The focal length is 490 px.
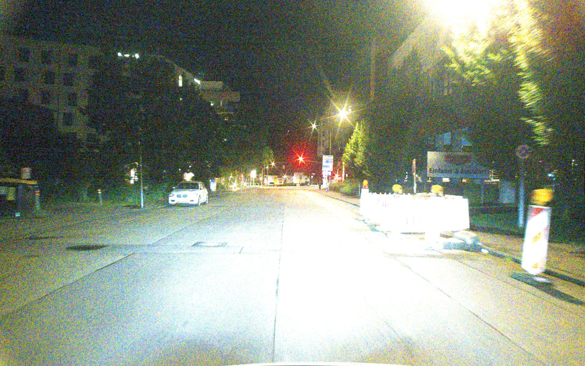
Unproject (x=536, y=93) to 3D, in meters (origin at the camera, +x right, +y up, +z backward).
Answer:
(5.82, 2.00, -11.95)

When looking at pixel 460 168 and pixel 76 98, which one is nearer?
pixel 460 168

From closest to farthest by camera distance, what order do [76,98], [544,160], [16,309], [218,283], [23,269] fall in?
[16,309]
[218,283]
[23,269]
[544,160]
[76,98]

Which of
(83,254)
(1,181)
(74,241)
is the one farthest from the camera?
(1,181)

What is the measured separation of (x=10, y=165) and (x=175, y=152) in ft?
53.3

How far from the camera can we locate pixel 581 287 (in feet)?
26.4

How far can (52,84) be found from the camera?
73.5 meters

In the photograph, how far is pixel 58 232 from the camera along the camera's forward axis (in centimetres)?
1432

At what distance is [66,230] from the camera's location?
1489 cm

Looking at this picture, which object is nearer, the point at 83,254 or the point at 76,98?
the point at 83,254

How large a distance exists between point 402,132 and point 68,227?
25.7 meters

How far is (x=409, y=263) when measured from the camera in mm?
9828

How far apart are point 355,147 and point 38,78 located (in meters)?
51.1

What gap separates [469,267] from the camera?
378 inches

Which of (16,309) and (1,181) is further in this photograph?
(1,181)

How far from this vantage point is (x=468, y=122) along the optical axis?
17970 millimetres

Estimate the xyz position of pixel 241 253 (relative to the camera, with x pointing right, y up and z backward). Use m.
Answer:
(-1.19, -1.51, -10.56)

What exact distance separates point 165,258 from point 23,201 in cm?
977

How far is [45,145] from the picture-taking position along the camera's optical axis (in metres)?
33.8

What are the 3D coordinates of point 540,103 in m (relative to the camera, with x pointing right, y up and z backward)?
(5.94, 1.78, -12.03)

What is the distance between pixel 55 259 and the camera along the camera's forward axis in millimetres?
9477

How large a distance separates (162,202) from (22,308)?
25694 millimetres

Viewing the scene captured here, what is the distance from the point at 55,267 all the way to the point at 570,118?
37.3 ft
